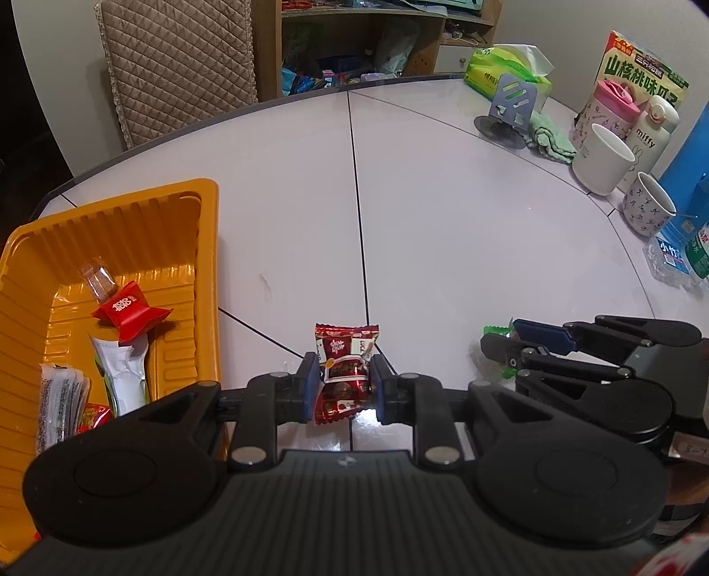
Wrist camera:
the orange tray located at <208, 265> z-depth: 181 millimeters.
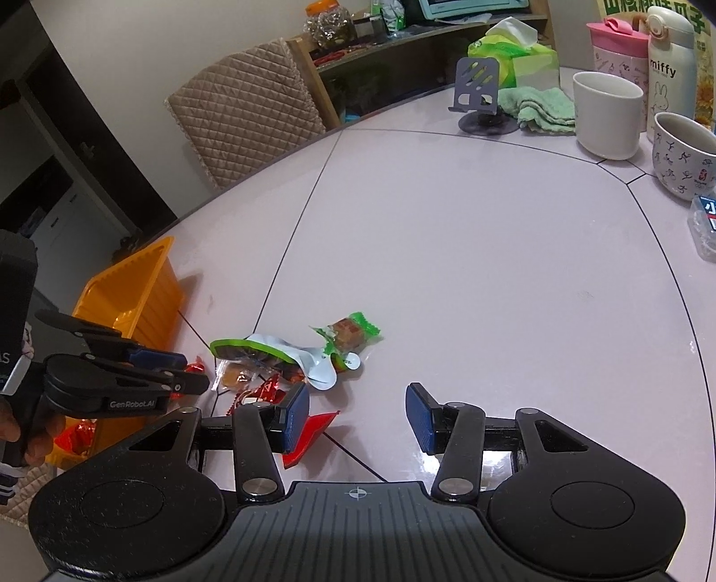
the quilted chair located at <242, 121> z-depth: 910 millimeters.
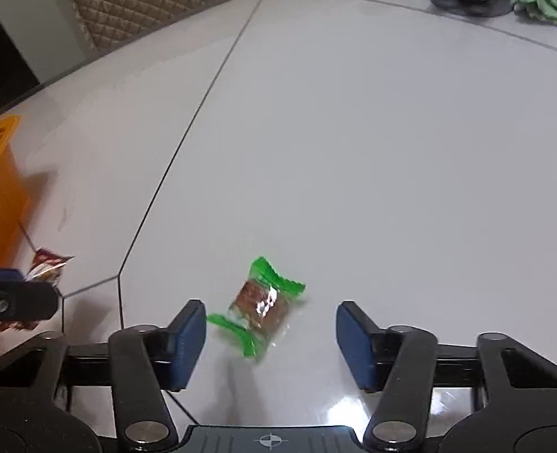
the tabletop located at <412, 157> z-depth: 244 millimeters.
